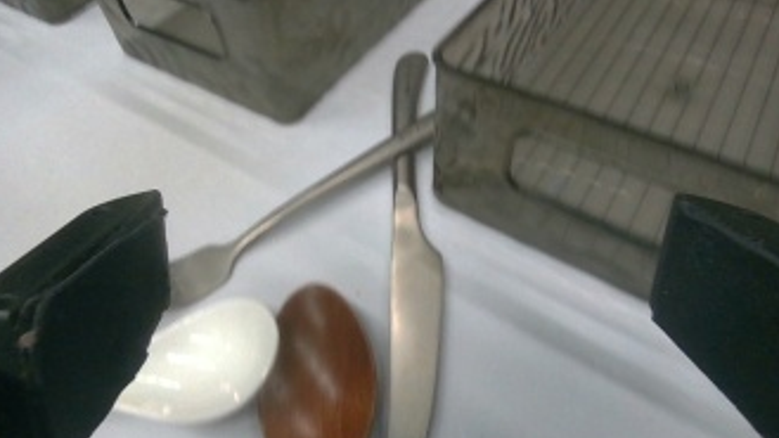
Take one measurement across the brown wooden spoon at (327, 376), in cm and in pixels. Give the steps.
Physical size ≈ 3.6 cm
Edges: (271, 376), (375, 376)
Size in pixels = 375 - 271 = 104 px
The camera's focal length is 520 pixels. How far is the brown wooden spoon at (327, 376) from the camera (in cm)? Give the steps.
Distance from the camera = focal length · physical size / size in pixels = 520 · 3.6 / 104 = 18.0 cm
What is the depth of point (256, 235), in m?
0.231
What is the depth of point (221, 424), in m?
0.185
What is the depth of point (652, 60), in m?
0.282
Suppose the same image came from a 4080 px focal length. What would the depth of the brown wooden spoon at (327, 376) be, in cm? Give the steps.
Distance from the camera = focal length · physical size / size in pixels = 4080 · 3.6 / 104 = 141.2 cm
